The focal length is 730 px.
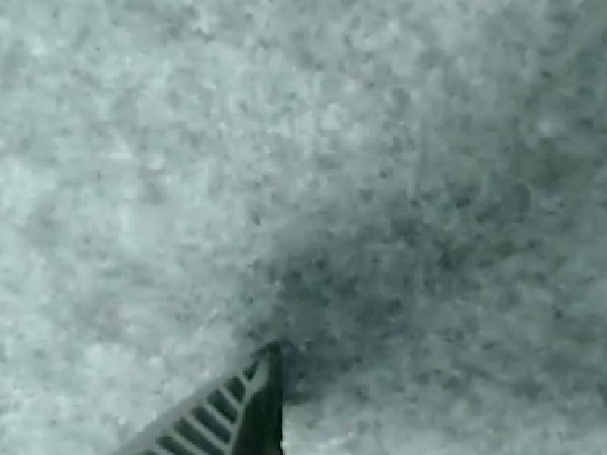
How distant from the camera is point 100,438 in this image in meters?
0.112

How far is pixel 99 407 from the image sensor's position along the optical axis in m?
0.109

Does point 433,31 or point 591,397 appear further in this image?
point 591,397

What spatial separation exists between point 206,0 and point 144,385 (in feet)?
0.182

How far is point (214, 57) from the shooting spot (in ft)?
0.284

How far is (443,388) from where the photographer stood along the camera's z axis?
0.108 meters

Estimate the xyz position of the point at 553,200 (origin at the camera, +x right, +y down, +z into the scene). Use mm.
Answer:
(33, -4, 94)

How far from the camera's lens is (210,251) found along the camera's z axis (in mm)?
98

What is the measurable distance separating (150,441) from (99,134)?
0.126ft

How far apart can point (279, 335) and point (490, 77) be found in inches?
1.79

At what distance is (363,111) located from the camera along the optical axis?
0.293 feet

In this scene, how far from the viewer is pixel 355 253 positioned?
98 millimetres

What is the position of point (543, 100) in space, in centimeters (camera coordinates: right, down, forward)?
(2.9, -1.6, 8.8)

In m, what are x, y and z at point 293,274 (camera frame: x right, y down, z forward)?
(-0.001, 0.006, 0.100)

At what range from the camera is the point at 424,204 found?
3.73 inches

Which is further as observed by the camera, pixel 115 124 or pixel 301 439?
pixel 301 439

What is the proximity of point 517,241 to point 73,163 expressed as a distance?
58mm

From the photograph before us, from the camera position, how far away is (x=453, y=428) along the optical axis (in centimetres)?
11.1

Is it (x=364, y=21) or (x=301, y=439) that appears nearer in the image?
(x=364, y=21)

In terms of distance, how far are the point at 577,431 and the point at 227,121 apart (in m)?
0.072

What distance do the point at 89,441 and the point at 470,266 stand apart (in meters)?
0.063
